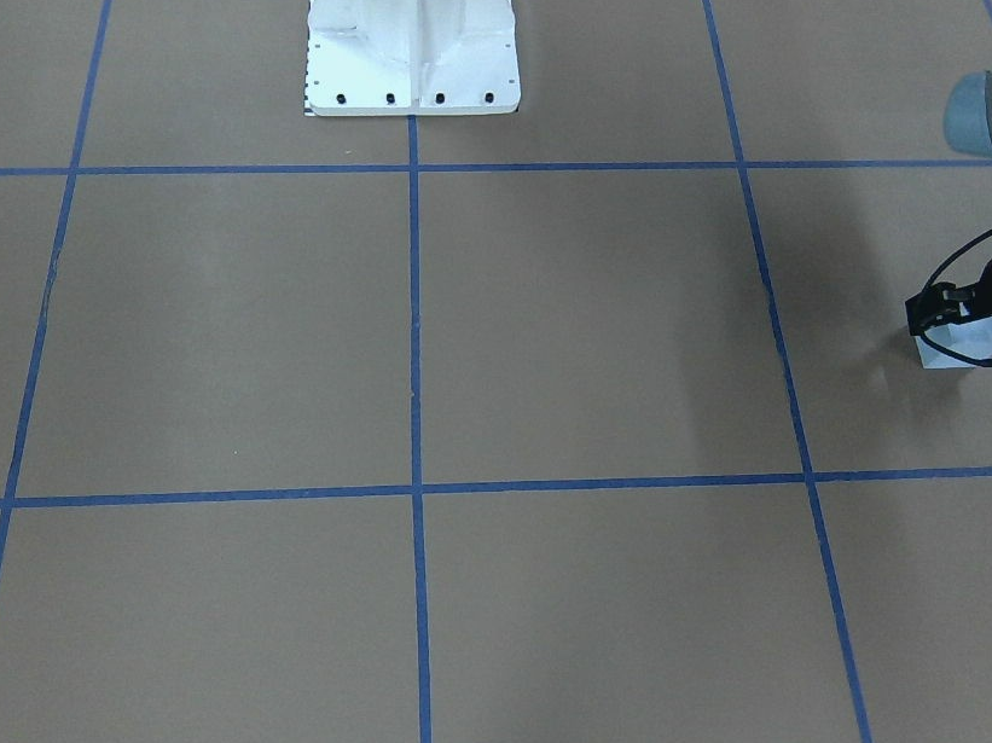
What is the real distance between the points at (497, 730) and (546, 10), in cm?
89.7
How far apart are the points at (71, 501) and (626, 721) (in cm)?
56.6
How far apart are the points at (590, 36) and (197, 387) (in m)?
0.685
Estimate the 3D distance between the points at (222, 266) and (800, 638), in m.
0.711
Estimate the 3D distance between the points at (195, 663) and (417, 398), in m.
0.331
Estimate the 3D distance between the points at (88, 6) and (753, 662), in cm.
110.3
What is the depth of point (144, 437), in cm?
84.5
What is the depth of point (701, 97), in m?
1.067
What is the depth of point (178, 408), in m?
0.860
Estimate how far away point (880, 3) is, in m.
1.152
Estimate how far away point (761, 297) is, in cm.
95.1
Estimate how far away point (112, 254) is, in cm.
92.4
